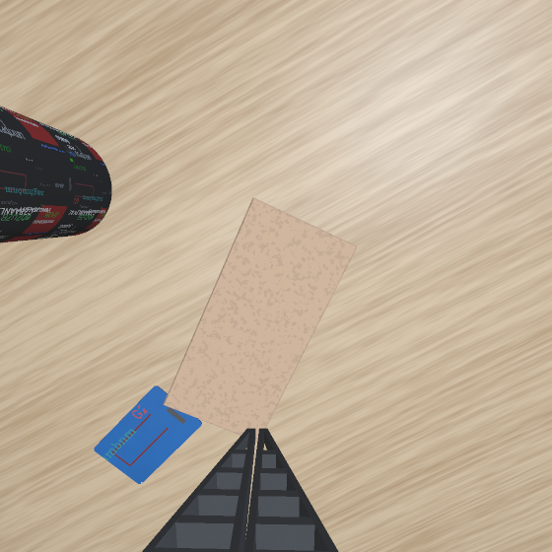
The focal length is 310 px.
[request] what correction lines the end effector up with the card? horizontal and vertical
(in cm)
[reply] Left: 10.8 centimeters, down: 9.6 centimeters.
[request] How far are the gripper fingertips from the can, in cm?
[reply] 16.6 centimeters.
[request] To aim at the box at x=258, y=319, must I shift up or down in what my camera sees?
[reply] Up.
[request] What's the depth of the box in this frame, in cm?
[reply] 17.7 centimeters.
[request] Tell the distance of the fingers tips to the point at x=222, y=139. (in cm)
[reply] 19.7 centimeters.
[request] Does the extended centerline of the gripper come within 3 centimeters of the point at x=318, y=247?
[reply] No.
